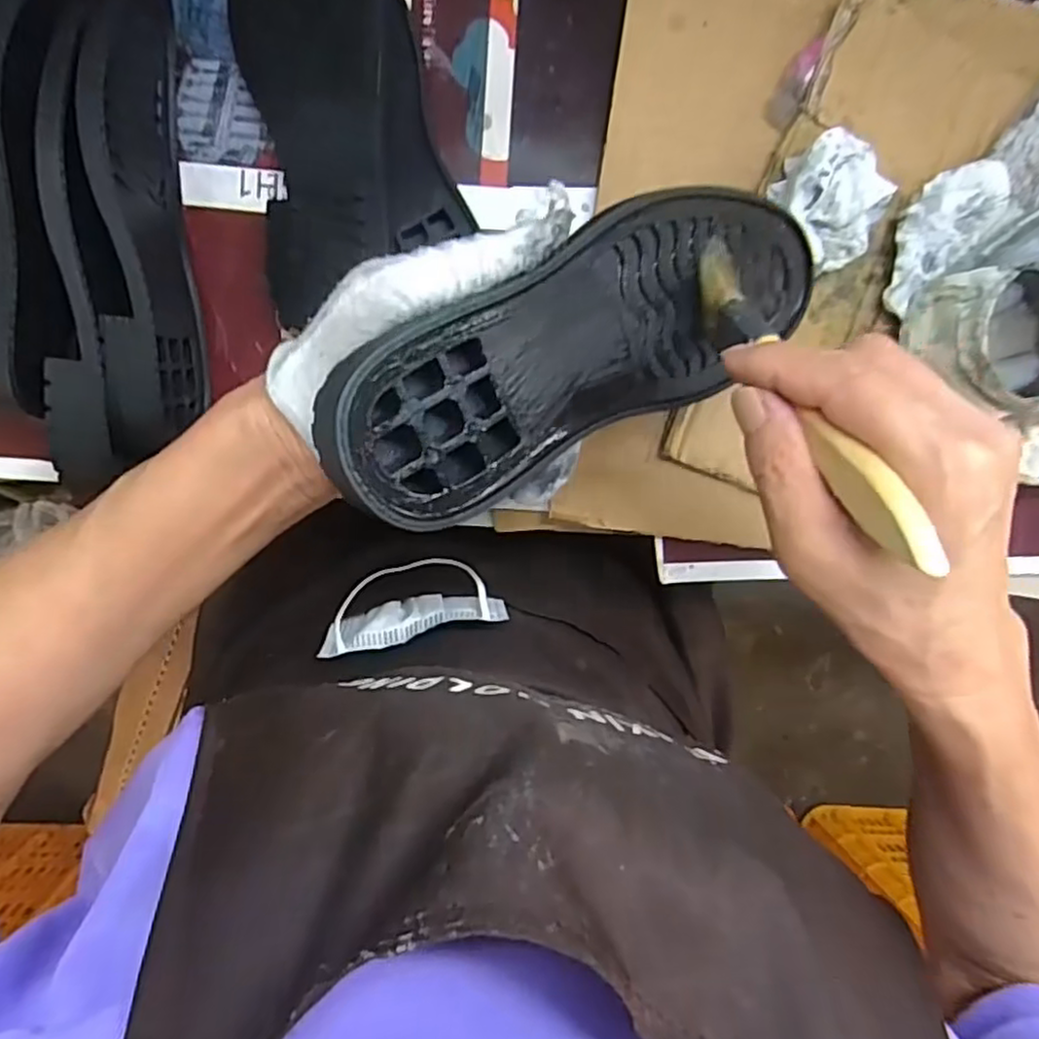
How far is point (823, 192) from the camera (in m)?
0.33
